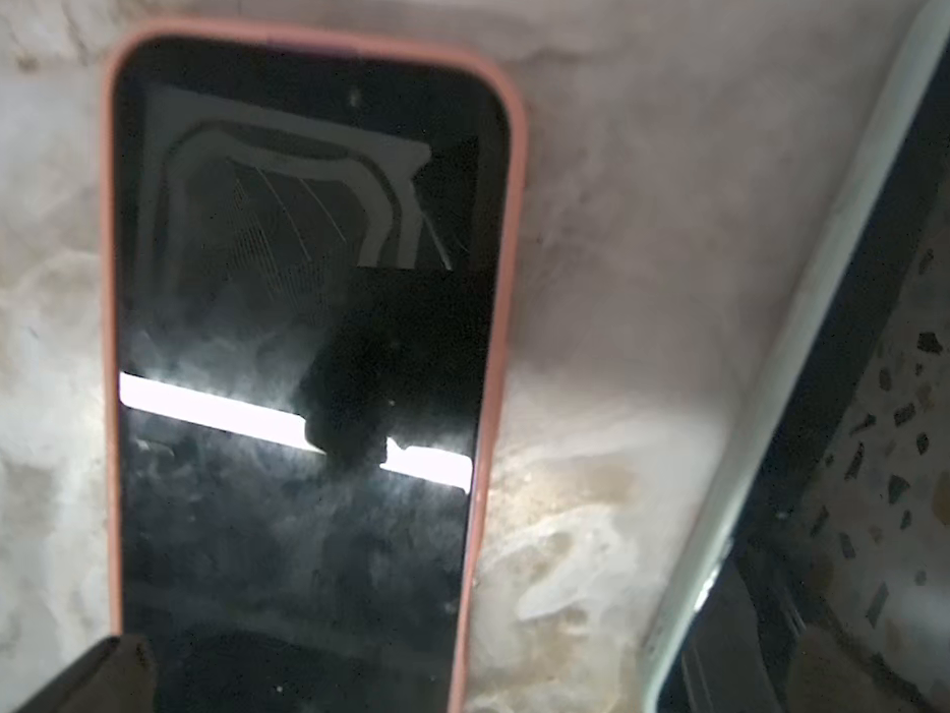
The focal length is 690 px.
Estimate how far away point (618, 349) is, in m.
0.13
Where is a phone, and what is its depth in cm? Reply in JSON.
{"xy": [314, 164], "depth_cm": 11.8}
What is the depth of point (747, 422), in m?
0.13
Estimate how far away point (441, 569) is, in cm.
13.3
